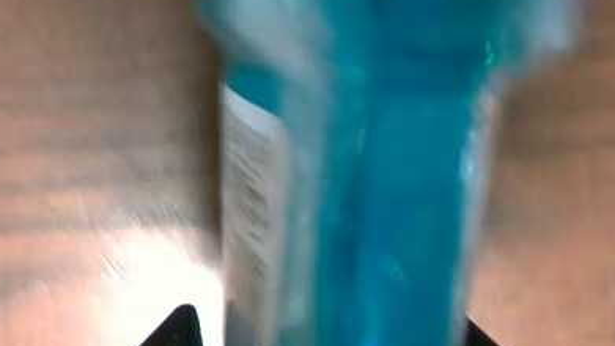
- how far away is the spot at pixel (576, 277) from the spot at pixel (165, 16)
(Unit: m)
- Around 0.113 metres.
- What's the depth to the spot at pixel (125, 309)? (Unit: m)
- Around 0.124 metres.
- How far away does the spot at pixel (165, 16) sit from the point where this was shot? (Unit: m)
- Around 0.107 metres.
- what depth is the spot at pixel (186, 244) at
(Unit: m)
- Around 0.120 metres.
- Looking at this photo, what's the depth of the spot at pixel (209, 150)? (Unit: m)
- Around 0.115 metres.
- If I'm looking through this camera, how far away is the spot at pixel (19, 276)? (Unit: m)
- Around 0.121 metres.
